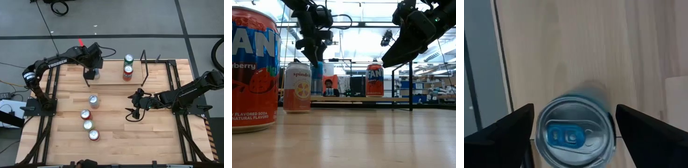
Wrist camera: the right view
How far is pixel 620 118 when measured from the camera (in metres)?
0.103

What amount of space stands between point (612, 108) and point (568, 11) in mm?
152

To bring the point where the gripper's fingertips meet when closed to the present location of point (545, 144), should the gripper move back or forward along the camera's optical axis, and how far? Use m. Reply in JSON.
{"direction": "back", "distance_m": 0.017}

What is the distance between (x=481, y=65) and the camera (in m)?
1.181

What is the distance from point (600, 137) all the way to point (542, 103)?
0.160 meters

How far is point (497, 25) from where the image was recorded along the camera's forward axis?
24.6 cm

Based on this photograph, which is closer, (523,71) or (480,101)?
(523,71)

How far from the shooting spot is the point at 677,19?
23.5 centimetres

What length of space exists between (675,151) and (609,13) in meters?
0.191

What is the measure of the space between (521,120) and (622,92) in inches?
6.44

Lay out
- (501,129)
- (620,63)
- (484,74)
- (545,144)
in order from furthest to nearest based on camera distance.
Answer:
(484,74) > (620,63) > (545,144) > (501,129)

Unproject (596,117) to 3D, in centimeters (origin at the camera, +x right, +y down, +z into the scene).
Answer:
(1.2, 2.0, 9.0)

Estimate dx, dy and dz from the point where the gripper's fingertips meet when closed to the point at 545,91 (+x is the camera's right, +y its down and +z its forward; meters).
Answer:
(-0.049, -0.009, 0.123)

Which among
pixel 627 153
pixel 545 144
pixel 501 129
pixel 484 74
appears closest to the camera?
pixel 501 129

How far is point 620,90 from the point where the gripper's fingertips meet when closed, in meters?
0.120

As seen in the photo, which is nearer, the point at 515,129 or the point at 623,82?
the point at 515,129

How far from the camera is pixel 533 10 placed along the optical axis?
22.6cm

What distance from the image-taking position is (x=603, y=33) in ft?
0.696

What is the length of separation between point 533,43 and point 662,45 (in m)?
0.197

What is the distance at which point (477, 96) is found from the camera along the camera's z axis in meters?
1.229

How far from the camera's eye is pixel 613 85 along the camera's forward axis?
215 millimetres

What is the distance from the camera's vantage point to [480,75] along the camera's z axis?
1.196m

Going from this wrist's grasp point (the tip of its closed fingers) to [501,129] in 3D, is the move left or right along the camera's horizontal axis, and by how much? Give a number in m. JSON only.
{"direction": "left", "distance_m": 0.034}

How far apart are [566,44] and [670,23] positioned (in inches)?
6.24

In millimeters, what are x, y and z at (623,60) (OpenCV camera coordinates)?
(63, -32, 210)

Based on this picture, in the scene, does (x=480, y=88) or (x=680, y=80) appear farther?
(x=480, y=88)

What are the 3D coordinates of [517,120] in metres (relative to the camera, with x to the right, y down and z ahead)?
(-0.030, 0.019, 0.075)
